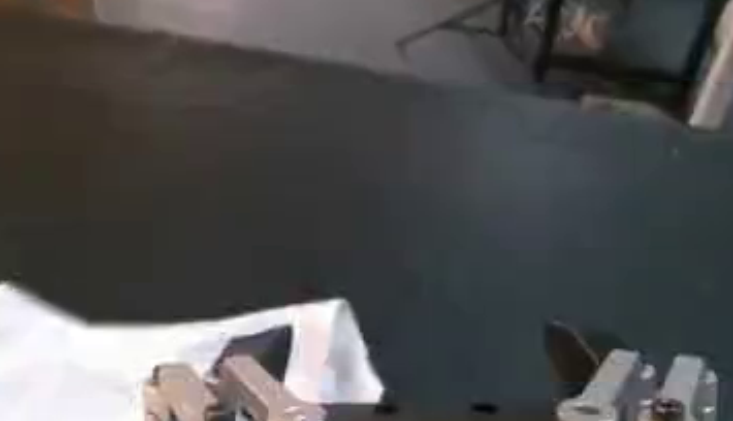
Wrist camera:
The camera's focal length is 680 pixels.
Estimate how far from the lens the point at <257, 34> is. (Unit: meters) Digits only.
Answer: 2.541
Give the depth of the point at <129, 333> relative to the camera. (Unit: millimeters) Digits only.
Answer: 305
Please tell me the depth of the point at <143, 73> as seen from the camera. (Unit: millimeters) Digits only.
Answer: 534
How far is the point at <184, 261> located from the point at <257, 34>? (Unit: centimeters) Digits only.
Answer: 229.7
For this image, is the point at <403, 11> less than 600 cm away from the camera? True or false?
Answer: True.
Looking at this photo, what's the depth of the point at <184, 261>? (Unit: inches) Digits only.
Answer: 14.8
